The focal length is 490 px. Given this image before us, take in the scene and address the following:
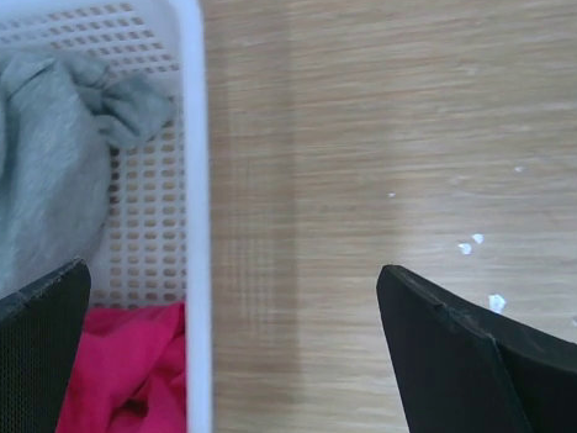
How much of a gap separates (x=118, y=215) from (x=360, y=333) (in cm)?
20.3

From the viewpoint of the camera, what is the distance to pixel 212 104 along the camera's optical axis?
1.198 ft

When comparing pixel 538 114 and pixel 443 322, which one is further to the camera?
pixel 538 114

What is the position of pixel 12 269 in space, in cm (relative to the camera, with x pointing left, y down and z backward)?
(17.6, 3.4, -29.5)

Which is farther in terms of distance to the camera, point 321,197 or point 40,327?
point 321,197

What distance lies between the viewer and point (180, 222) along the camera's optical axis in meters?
0.36

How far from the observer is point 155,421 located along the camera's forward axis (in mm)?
264

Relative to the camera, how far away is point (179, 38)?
0.849ft

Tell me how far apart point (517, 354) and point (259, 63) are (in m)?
0.31

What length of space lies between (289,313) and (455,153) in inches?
6.28

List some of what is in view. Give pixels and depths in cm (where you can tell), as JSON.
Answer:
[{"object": "white mesh basket", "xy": [186, 160]}, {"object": "crimson-red t-shirt", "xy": [120, 420], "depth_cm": 27.5}]

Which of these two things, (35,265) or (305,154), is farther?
(305,154)

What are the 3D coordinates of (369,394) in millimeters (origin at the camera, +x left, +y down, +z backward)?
(-56, 123, -342)

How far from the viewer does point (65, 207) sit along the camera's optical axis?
0.31 m

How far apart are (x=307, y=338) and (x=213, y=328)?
7.1cm

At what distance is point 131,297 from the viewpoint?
369mm

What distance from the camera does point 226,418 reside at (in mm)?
360

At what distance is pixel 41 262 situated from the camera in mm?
309
